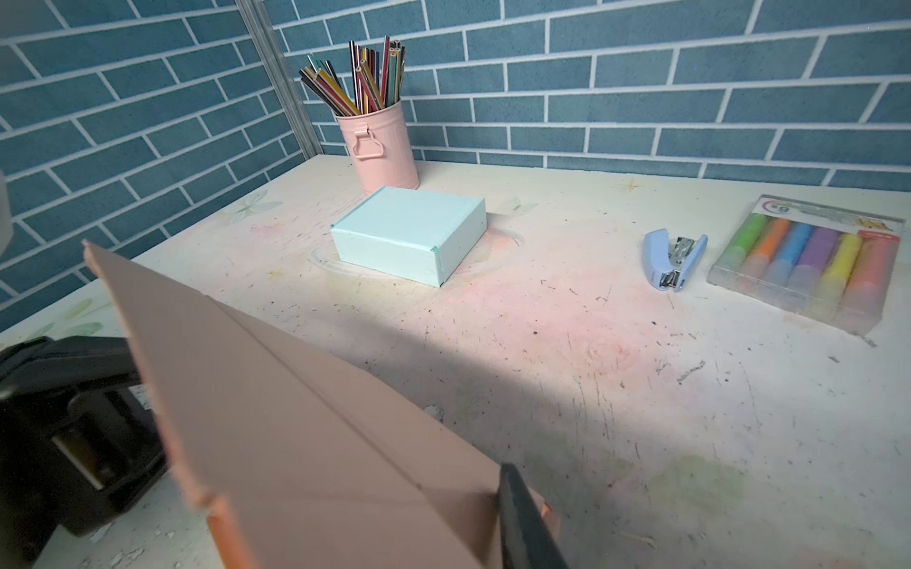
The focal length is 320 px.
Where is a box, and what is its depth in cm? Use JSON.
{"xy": [409, 234], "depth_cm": 33.7}
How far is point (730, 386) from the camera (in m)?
0.218
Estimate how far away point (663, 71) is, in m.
0.397
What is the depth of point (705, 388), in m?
0.220
